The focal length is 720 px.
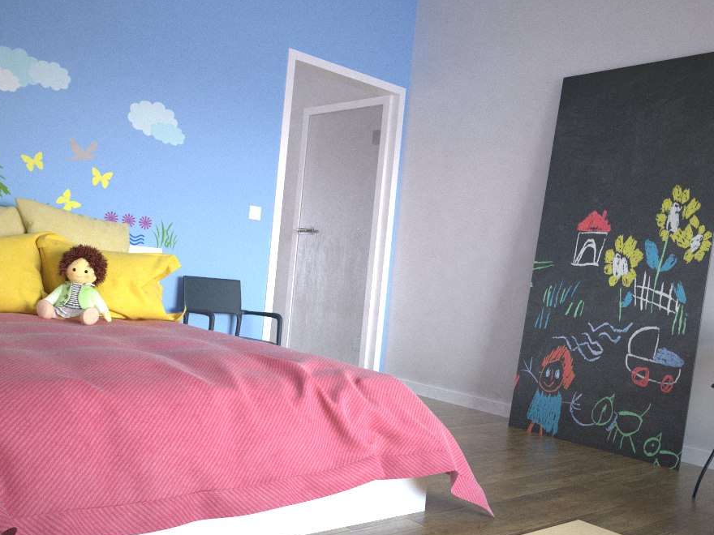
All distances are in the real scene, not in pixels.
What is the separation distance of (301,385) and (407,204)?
3203 mm

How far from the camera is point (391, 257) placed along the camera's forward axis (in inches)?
204

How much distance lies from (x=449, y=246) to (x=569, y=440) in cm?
155

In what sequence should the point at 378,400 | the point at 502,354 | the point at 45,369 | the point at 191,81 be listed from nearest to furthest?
the point at 45,369, the point at 378,400, the point at 191,81, the point at 502,354

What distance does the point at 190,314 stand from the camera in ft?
13.5

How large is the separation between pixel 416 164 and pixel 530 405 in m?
1.93

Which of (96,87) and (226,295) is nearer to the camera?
(96,87)

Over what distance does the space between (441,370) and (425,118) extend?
1.75 m

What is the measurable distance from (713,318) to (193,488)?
2.79 meters

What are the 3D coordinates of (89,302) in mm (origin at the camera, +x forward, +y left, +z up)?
(2883, 1085, -143)

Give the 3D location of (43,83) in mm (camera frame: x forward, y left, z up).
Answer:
(3526, 1541, 906)

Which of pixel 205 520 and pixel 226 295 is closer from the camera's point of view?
pixel 205 520

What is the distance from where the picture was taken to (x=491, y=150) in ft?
15.1

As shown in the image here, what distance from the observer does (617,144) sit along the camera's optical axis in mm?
3878

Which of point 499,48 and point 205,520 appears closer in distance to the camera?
point 205,520

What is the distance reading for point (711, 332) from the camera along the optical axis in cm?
351

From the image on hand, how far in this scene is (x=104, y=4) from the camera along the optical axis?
12.2ft

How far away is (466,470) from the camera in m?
2.30

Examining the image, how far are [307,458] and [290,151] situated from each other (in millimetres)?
4576

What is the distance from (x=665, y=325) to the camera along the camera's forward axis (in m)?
3.50

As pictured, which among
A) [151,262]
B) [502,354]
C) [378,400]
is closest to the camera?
[378,400]

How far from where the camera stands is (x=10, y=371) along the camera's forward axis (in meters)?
1.65

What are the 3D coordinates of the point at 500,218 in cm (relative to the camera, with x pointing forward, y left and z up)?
(450, -89, 30)
